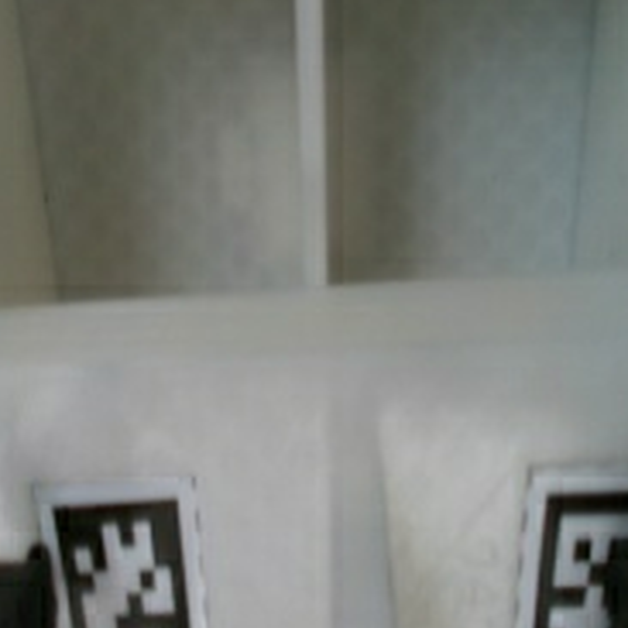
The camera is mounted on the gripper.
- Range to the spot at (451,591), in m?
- 0.085m
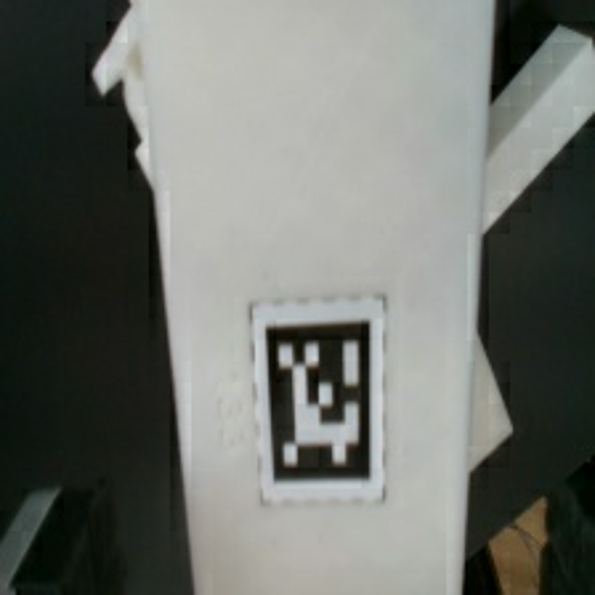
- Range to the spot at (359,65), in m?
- 0.068m
